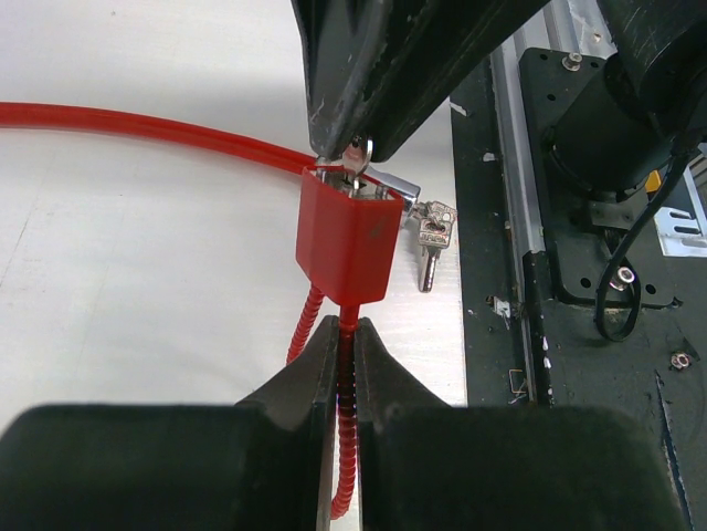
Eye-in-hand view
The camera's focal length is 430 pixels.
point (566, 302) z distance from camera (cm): 24
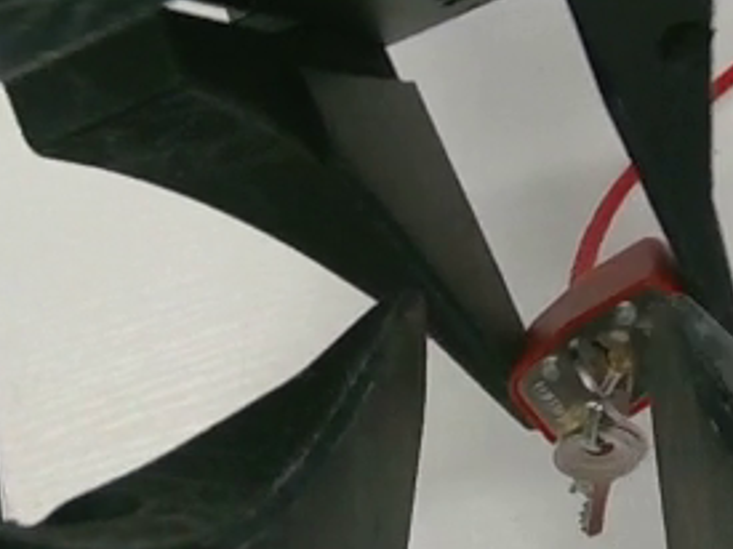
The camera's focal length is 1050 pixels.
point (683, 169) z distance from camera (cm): 15
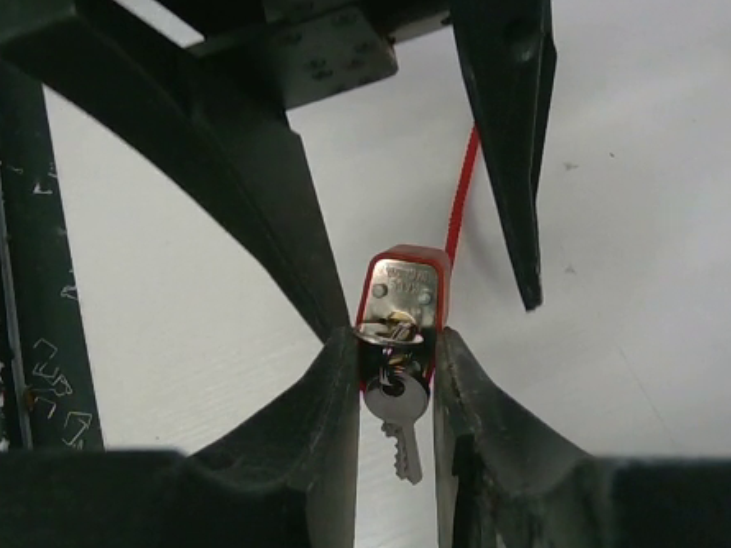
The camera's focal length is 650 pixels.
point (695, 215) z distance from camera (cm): 31
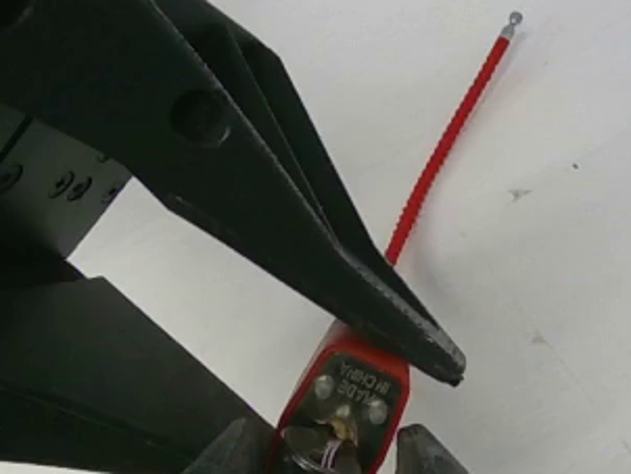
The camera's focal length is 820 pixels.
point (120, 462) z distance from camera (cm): 14
